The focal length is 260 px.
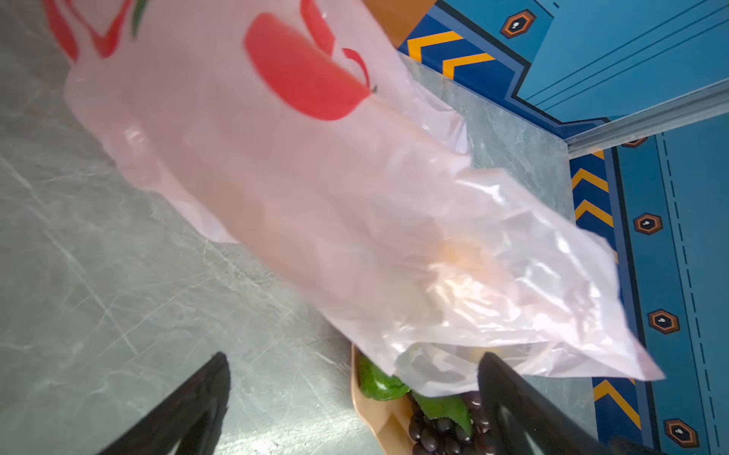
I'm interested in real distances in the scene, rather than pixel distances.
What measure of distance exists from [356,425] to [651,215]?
759mm

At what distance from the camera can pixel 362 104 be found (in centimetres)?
9.3

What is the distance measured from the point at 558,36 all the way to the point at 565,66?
0.086 m

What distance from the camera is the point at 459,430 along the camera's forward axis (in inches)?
9.61

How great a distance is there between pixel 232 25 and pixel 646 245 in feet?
2.821

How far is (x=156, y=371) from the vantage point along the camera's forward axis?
0.229 m

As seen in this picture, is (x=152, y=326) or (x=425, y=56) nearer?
(x=152, y=326)

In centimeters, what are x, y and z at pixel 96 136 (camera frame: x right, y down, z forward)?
(-23.2, -7.3, 22.8)

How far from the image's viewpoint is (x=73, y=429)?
20.1cm

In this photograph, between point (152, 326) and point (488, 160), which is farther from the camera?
point (488, 160)

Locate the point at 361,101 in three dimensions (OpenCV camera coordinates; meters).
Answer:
(0.002, -0.042, 0.093)

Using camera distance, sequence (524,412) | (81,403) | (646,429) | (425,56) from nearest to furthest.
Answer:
(524,412) < (81,403) < (425,56) < (646,429)

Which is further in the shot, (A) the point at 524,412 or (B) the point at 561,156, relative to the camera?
(B) the point at 561,156

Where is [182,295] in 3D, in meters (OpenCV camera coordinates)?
(-0.166, 0.065, 0.245)

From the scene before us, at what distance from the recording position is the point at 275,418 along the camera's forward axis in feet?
0.882

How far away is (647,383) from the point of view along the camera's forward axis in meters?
0.549

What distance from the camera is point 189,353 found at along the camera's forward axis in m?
0.242

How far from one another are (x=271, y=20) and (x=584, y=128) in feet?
2.805

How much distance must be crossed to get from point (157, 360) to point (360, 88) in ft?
0.916

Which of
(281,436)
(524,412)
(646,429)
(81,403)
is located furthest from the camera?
(646,429)

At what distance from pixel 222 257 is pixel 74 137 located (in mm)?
156

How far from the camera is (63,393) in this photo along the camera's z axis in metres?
0.201

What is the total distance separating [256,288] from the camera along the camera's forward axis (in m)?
0.276
